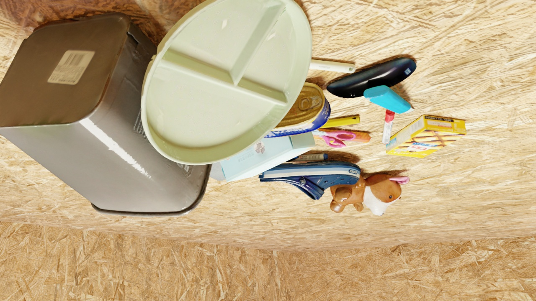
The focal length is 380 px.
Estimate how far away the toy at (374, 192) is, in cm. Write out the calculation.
Edge pixels: (330, 191), (401, 193)
True size ≈ 19.1 cm
Size in pixels = sqrt((401 - 330)^2 + (193 - 191)^2) = 71 px
Depth = focal length * true size / size in pixels = 380 * 19.1 / 71 = 102.2 cm
